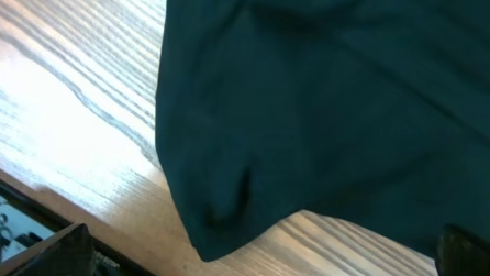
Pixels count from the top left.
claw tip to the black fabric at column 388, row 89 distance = 241 millimetres
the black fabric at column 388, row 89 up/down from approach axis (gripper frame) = down 41 millimetres
